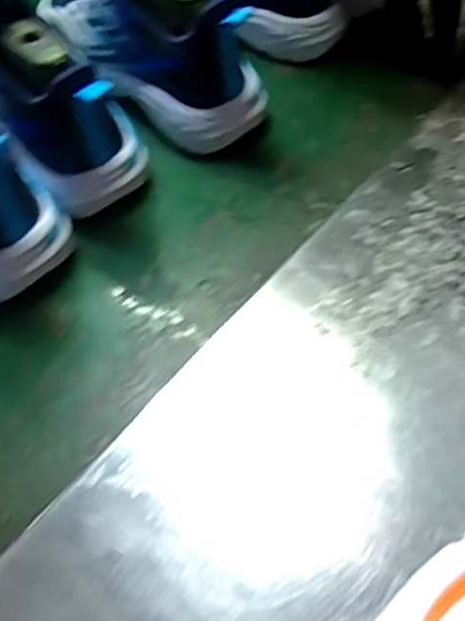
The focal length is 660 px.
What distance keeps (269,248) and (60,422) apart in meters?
0.162

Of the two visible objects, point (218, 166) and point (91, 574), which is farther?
point (218, 166)

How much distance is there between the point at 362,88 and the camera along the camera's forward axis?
1.678 ft

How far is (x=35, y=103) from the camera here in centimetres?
40.0

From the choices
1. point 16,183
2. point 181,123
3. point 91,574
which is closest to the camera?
point 91,574

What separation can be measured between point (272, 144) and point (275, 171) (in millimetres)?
28

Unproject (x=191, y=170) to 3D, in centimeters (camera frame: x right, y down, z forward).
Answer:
(-2.9, -10.1, 47.3)

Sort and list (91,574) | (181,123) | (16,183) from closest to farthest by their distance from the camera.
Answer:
(91,574) < (16,183) < (181,123)

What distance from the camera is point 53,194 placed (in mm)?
430

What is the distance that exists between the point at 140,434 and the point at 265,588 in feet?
0.306

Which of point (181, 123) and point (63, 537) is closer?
point (63, 537)

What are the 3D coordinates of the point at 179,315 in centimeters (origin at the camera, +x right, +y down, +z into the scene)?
(-3.2, 0.3, 39.9)

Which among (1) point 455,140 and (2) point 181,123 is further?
(2) point 181,123

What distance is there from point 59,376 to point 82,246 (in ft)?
0.308

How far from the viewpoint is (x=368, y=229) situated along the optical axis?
1.268ft

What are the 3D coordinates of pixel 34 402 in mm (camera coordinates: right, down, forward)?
(-109, 50, 379)

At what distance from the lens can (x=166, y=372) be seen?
376 mm

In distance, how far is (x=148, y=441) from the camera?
32.6 cm

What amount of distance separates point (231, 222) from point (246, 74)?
0.120 metres

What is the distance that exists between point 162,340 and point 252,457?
0.341ft

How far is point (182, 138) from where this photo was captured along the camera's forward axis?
18.85 inches

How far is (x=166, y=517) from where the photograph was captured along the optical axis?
0.302m

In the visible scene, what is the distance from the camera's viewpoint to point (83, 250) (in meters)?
0.435
